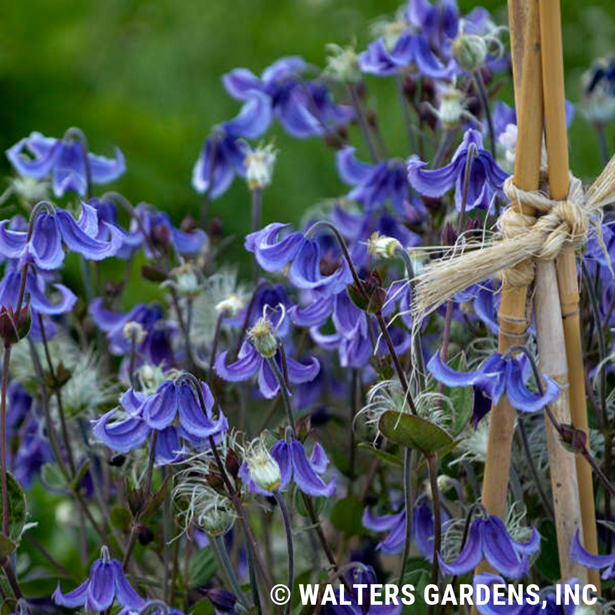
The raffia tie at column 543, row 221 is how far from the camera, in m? 0.570 m
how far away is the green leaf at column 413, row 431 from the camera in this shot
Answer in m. 0.571 m
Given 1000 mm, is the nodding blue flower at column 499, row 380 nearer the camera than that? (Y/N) Y
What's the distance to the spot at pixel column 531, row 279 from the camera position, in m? 0.577 m
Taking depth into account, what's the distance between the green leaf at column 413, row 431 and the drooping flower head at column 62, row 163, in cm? 26.3 cm
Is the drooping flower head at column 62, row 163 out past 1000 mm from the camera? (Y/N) N
